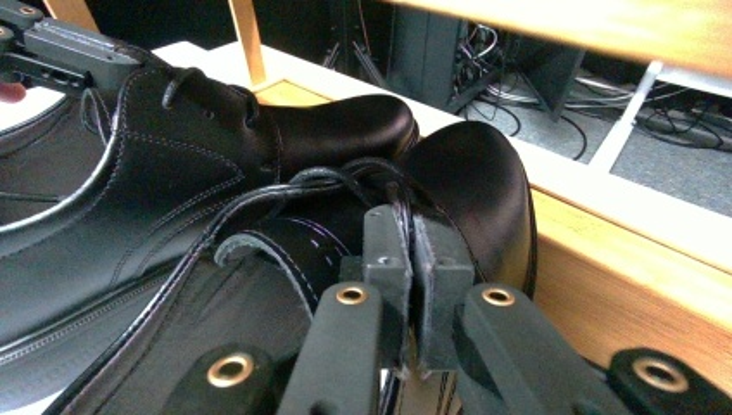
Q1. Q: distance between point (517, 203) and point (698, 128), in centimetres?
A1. They're about 215.0 cm apart.

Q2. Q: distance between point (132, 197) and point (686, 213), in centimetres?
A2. They're about 33.7 cm apart.

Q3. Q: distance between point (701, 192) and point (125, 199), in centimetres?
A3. They're about 188.3 cm apart.

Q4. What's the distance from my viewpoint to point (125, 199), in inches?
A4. Estimated at 5.4 in.

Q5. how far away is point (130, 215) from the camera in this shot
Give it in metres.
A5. Its depth is about 0.141 m.

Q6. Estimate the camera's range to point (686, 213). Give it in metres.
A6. It's about 0.263 m away.

